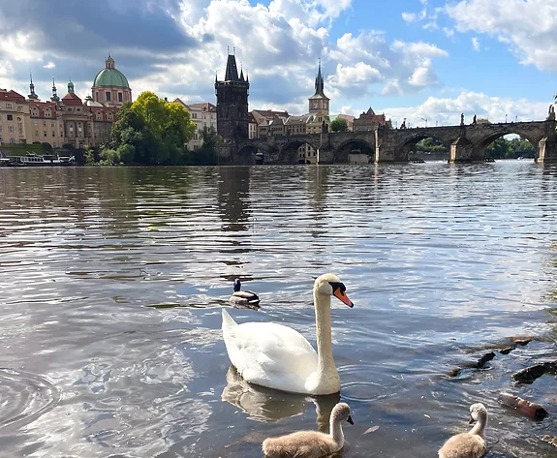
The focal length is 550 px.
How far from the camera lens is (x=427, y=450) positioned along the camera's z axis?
15.0ft

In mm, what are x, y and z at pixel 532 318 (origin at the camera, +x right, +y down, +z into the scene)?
(3645, 1279, 8069)

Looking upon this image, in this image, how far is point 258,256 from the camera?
12774 millimetres

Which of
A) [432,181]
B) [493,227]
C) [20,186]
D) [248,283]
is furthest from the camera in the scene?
[432,181]

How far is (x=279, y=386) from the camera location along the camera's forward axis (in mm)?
5674

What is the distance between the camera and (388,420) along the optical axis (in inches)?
199

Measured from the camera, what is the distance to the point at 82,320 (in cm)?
778

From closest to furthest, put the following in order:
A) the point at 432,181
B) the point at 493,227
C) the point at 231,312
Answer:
the point at 231,312, the point at 493,227, the point at 432,181

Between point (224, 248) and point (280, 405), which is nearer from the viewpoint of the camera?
point (280, 405)

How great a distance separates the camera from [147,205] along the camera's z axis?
24396 mm

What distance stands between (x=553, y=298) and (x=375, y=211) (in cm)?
1346

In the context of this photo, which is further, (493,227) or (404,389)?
(493,227)

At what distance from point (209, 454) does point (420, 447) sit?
1730 millimetres

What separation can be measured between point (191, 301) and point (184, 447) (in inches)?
173

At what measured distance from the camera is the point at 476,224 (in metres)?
18.3

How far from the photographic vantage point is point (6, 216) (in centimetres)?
2030

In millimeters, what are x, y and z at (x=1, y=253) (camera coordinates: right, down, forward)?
(-6507, 570, 12810)

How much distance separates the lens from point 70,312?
816 cm

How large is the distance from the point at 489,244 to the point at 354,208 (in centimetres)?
964

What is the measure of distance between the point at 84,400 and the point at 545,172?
6280 cm

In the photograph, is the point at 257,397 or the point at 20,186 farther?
the point at 20,186

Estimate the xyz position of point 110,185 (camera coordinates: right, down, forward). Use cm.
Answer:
(-1212, -315, 3956)

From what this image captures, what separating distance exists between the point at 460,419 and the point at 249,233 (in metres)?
11.5
